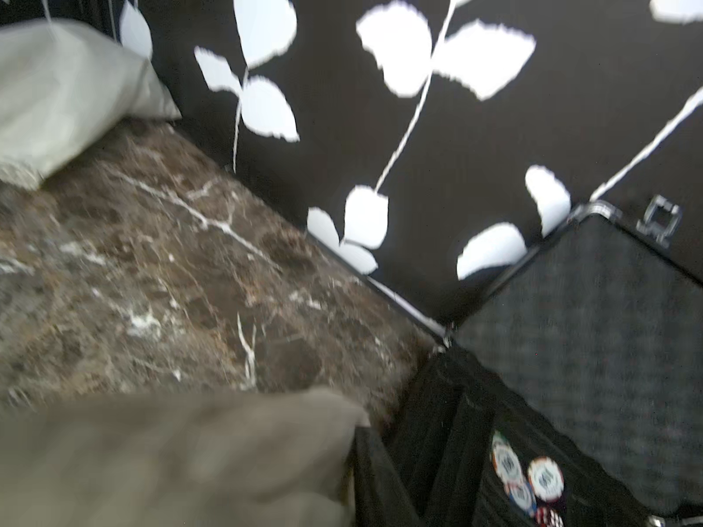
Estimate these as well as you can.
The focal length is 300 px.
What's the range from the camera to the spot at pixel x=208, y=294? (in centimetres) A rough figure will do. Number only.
33
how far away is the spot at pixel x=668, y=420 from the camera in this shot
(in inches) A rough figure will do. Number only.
13
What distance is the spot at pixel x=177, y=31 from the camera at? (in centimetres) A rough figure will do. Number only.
42
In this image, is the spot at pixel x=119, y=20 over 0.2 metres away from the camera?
Yes
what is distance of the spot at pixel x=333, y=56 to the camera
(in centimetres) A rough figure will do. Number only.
36
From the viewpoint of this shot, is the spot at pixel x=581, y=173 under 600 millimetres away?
Yes
